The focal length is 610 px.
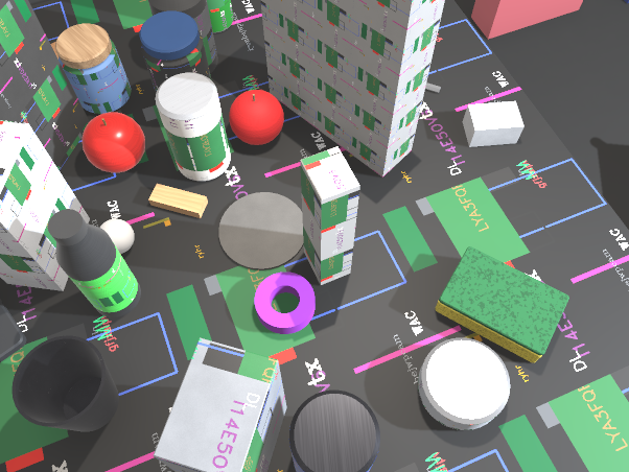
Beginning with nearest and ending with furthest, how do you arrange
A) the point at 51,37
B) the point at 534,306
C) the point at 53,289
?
the point at 534,306, the point at 53,289, the point at 51,37

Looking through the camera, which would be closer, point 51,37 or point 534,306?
point 534,306

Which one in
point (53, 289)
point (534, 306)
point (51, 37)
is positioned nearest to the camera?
point (534, 306)

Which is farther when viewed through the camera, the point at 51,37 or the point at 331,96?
the point at 51,37

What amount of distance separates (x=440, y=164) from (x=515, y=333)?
236 mm

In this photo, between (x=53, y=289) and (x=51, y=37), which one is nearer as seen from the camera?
(x=53, y=289)

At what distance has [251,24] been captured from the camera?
871 millimetres

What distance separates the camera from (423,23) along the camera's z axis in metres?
0.559

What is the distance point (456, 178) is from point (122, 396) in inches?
17.73

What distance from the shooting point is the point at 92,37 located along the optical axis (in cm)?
72.8

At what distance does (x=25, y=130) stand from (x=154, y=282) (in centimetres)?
20.9

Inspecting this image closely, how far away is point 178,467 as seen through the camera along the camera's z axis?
46.2 centimetres

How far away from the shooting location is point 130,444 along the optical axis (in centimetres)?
59.6

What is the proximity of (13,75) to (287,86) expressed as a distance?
30.7 centimetres

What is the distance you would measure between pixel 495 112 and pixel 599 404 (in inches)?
13.91

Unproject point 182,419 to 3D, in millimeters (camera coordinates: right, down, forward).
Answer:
(-98, 135, 452)

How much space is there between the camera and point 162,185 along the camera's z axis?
726 millimetres

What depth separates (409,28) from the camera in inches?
21.38

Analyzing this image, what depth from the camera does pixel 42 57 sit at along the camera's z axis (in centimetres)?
66.1

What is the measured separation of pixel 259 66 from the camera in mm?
833

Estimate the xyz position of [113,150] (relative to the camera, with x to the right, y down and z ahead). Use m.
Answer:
(-0.229, -0.097, 0.699)

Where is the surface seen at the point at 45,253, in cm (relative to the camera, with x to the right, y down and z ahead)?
(-27.4, 1.8, 62.5)

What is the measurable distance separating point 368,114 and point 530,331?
0.933 feet
